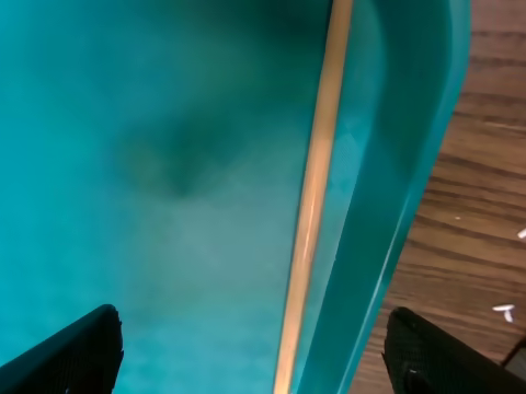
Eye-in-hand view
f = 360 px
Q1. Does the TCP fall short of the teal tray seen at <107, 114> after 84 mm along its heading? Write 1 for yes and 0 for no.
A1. 0

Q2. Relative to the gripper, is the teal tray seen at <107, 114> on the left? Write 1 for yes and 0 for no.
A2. 1

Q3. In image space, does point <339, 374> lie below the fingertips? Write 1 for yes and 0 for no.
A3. 1

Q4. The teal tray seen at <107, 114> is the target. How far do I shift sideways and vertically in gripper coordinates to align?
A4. left by 44 mm, up by 49 mm

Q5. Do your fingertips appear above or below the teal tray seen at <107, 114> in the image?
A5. below

